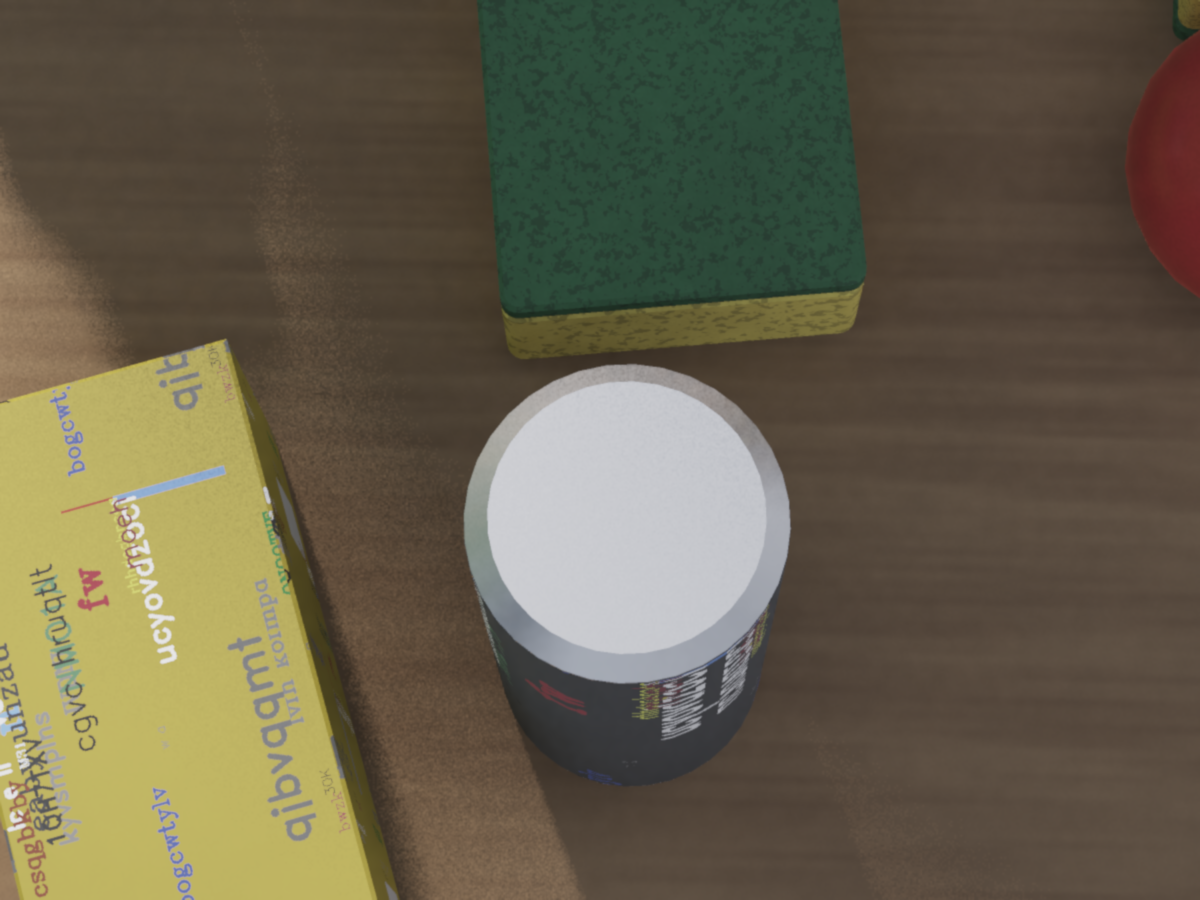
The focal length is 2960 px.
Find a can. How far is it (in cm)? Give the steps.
Position in the image: (628, 568)
Opposite edges: (482, 611), (789, 534)
Span in the image = sqrt((789 - 482)^2 + (611 - 534)^2) = 317 px
Actual span ≈ 5.1 cm
Depth = focal length * actual span / span in the image = 2960 * 5.1 / 317 = 47.6 cm
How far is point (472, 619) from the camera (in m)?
0.61
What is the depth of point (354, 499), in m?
0.61
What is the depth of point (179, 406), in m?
0.54
